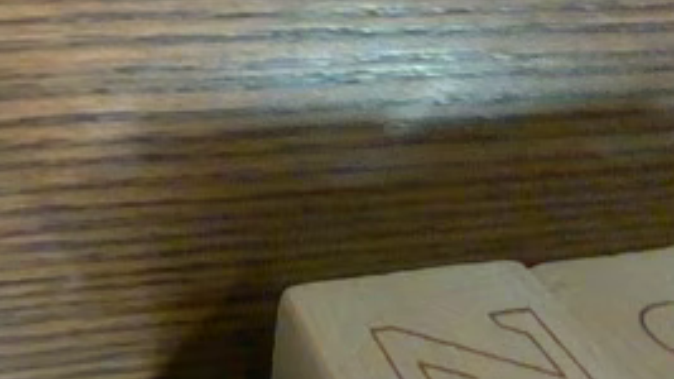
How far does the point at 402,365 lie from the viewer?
0.276 feet

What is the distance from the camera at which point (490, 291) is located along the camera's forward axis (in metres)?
0.096

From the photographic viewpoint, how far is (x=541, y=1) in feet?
0.283

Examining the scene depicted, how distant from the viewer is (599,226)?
105mm

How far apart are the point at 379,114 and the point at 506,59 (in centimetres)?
1.4

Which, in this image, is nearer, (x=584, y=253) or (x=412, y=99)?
(x=412, y=99)

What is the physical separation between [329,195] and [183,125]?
19 mm

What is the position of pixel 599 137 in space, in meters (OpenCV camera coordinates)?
(0.029, -0.006, 0.098)

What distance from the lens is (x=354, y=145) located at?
3.40 inches

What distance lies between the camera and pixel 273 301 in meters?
0.093

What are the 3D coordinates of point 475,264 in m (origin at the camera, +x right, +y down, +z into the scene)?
(0.015, 0.008, 0.100)

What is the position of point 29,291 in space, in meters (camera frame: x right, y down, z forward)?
(-0.031, 0.011, 0.080)

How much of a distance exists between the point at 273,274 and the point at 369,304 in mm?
11

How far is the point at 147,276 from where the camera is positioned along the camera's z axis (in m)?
0.085

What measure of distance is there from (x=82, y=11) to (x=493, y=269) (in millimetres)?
56

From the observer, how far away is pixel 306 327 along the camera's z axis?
87 mm

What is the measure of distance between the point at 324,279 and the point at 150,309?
0.78 inches

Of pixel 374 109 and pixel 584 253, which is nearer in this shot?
pixel 374 109

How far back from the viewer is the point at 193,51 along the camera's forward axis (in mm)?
75

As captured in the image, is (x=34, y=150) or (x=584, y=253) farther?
(x=584, y=253)
